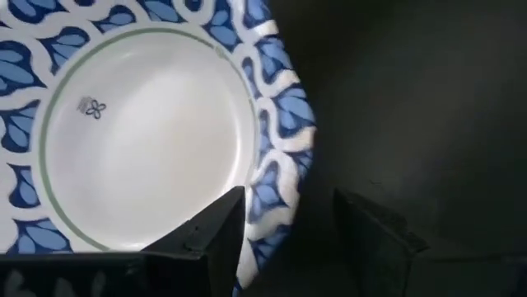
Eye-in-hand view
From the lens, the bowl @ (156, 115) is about 0.142 m away.
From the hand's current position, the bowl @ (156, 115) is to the left.
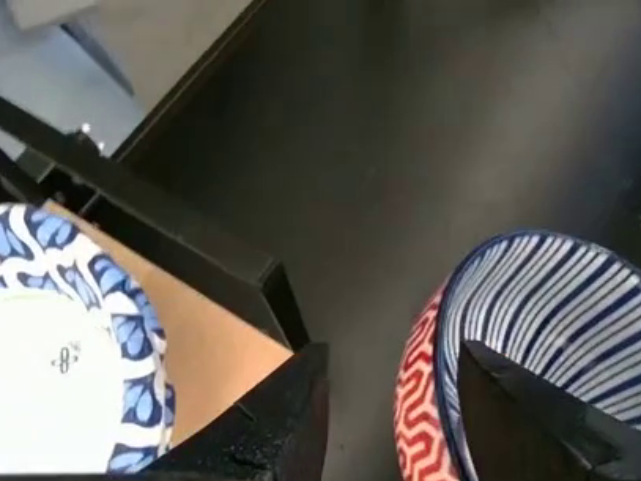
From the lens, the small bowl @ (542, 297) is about 0.184 m away.
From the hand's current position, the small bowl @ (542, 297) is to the right.
